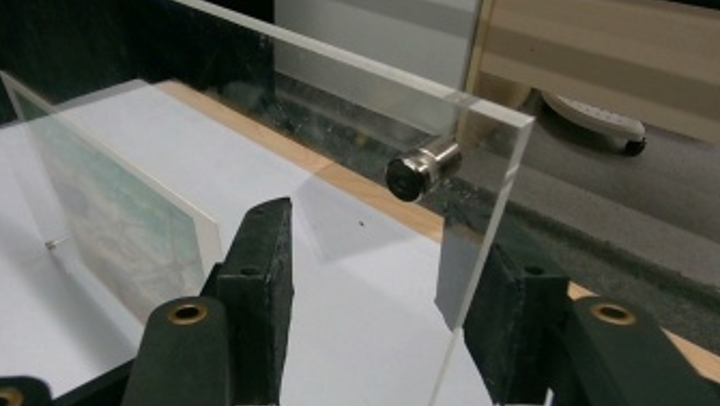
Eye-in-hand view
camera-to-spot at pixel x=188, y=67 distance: 0.13m
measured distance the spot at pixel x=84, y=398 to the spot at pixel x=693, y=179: 1.86m
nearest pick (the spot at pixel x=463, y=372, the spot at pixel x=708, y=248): the spot at pixel x=463, y=372
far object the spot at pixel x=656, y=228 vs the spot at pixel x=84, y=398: the spot at pixel x=656, y=228
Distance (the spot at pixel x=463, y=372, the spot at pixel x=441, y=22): 1.23m
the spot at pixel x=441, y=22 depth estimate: 1.35m
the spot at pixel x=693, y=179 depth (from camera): 1.56m
